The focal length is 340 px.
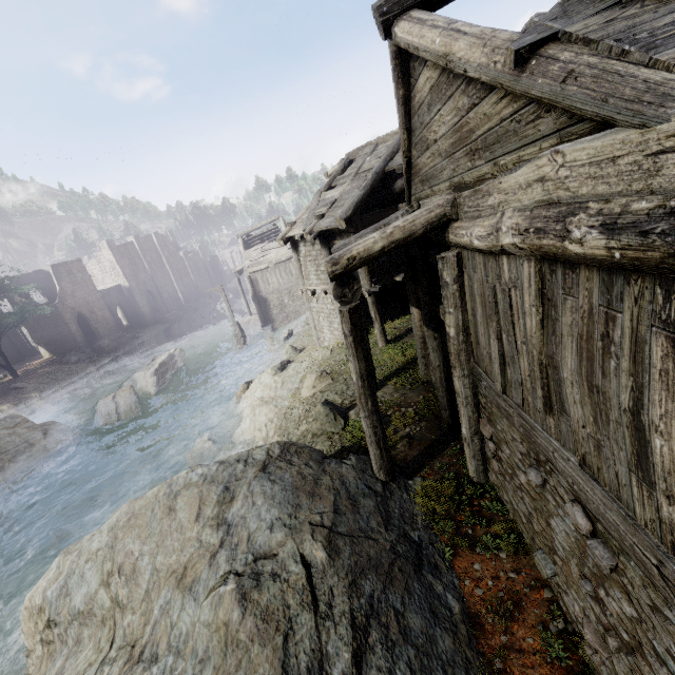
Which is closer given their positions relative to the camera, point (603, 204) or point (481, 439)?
point (603, 204)

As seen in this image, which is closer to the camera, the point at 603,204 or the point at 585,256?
the point at 603,204

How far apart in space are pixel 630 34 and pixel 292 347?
19495 mm

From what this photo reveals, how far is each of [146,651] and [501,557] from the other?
543 centimetres

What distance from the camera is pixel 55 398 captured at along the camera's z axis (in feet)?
97.8

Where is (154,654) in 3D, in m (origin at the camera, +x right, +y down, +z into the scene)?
(-2.43, 4.21, 4.49)

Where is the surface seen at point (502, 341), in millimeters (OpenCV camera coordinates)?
(2266, 51, 4633)

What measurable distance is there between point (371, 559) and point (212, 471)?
3.60 metres

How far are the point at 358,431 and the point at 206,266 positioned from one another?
6374 centimetres

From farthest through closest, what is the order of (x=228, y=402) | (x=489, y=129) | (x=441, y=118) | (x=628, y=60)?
(x=228, y=402)
(x=441, y=118)
(x=489, y=129)
(x=628, y=60)

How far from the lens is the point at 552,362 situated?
335 cm

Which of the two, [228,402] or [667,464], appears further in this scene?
[228,402]

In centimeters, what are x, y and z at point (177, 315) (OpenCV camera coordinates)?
(-2509, -340, 5300)

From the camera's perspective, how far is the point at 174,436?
58.8 feet

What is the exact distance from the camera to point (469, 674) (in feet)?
13.9

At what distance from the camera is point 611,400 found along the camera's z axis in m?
2.58

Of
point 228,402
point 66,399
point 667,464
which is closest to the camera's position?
point 667,464

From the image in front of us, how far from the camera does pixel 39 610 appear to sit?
601 centimetres

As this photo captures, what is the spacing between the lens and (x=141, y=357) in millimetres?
37750

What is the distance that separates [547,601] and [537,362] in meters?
3.89

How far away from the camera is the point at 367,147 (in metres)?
17.2

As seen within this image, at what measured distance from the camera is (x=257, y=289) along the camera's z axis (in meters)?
32.5

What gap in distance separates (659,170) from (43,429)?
91.1 feet
